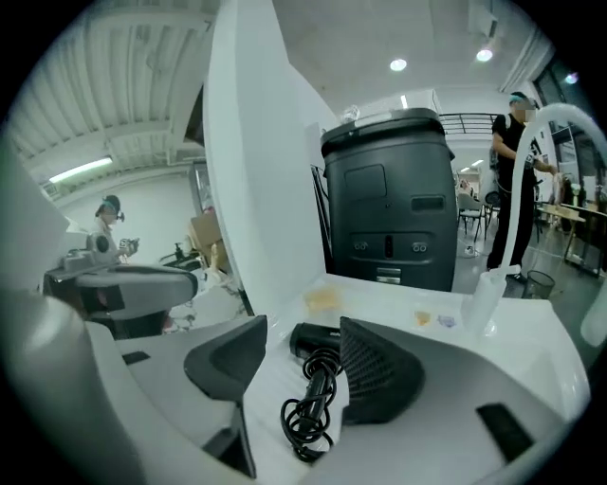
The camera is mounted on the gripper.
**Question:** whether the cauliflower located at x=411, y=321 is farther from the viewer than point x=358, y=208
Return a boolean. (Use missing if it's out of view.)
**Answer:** missing

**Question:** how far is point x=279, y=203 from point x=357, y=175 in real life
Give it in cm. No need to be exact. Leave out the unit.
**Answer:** 35

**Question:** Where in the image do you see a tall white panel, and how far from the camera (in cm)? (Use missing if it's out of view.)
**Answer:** x=262, y=180, 32 cm

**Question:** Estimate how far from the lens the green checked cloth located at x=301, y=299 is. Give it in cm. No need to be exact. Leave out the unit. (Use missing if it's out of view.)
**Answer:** missing

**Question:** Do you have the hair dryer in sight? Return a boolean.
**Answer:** true

